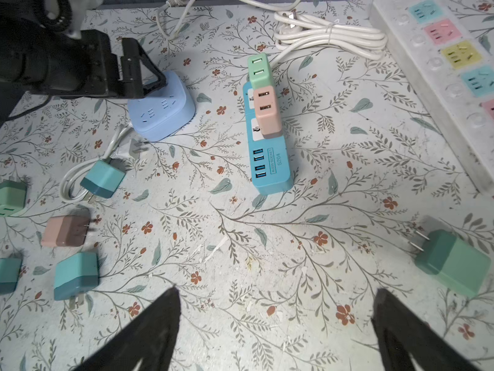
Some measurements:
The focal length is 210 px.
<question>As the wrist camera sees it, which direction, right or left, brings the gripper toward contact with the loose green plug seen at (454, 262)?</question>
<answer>right</answer>
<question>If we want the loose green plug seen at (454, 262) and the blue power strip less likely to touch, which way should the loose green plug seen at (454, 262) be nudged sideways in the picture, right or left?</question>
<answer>right</answer>
